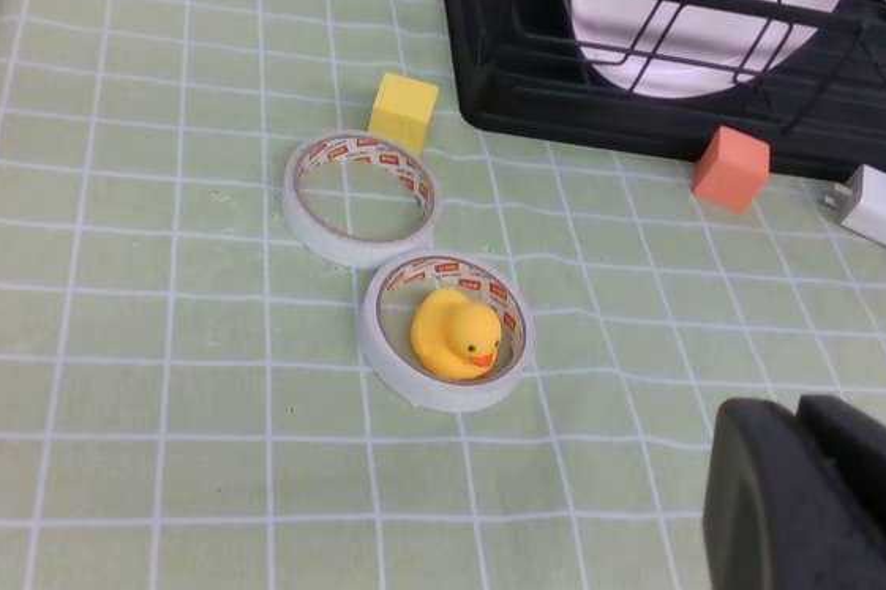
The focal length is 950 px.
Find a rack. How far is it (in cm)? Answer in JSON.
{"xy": [842, 104], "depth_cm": 73.1}
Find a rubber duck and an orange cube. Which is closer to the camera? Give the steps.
Rubber duck: pixel (457, 332), depth ≈ 48.1 cm
Orange cube: pixel (733, 168), depth ≈ 62.3 cm
Compare the depths: 48.1 < 62.3
Closer: rubber duck
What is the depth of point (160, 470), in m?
0.428
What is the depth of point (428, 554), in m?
0.433
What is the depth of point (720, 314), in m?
0.578
